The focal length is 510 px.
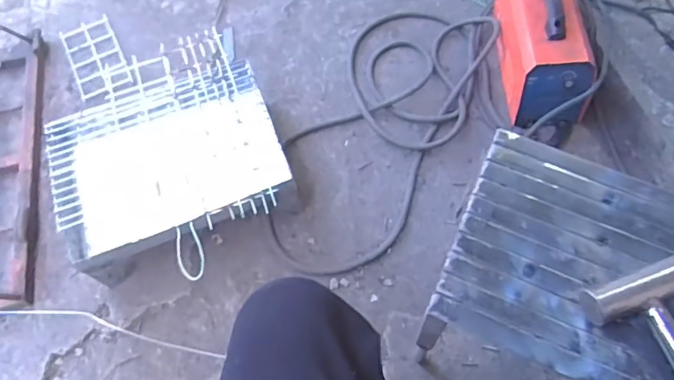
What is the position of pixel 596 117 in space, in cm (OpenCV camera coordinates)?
(56.3, -15.6, 104.6)

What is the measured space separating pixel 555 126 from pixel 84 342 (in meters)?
0.995

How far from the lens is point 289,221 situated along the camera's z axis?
1.031 meters

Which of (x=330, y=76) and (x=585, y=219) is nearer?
(x=585, y=219)

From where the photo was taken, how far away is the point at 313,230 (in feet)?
3.356

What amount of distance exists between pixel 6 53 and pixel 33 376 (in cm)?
76.6

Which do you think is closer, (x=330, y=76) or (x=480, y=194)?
(x=480, y=194)

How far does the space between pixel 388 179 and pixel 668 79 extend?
617 mm

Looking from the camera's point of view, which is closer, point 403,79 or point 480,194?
point 480,194

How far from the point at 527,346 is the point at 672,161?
65.6 cm

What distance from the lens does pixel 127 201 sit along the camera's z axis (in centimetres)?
91.9

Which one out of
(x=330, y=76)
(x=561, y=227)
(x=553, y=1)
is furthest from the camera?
(x=330, y=76)

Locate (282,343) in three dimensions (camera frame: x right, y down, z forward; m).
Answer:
(-0.048, 0.139, 0.480)

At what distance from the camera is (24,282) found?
1.004m

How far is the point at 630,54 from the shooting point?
101.4cm

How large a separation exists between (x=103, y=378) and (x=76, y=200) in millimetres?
313

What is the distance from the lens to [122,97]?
1012 mm

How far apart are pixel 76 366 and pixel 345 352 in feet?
2.150

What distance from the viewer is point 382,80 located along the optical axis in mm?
1155

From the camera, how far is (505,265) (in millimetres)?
557

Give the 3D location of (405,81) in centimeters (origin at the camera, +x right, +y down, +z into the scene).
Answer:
(16.2, -25.1, 114.7)

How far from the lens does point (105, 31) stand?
129.1 cm

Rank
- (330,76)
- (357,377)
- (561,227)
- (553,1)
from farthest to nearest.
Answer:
(330,76), (553,1), (561,227), (357,377)
